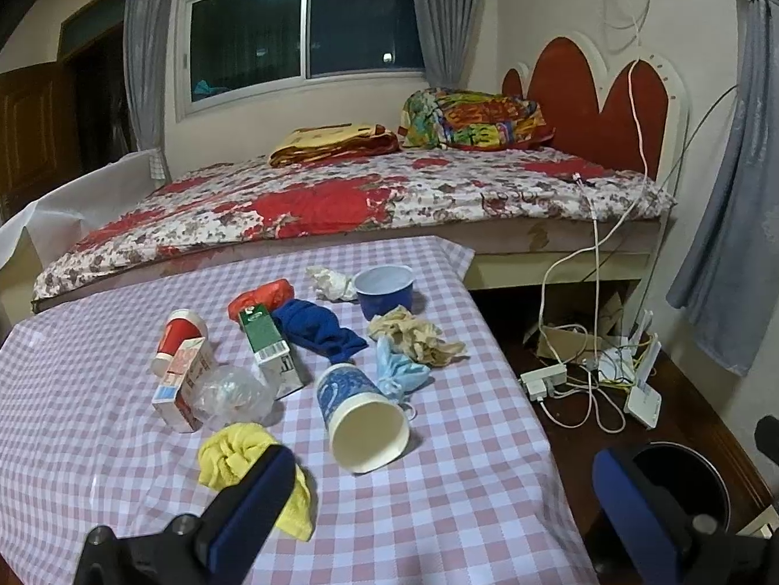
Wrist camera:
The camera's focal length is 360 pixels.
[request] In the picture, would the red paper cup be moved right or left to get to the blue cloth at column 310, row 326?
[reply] Right.
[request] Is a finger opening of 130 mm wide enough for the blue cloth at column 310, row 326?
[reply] Yes.
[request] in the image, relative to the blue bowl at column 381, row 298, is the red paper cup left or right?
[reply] Left.
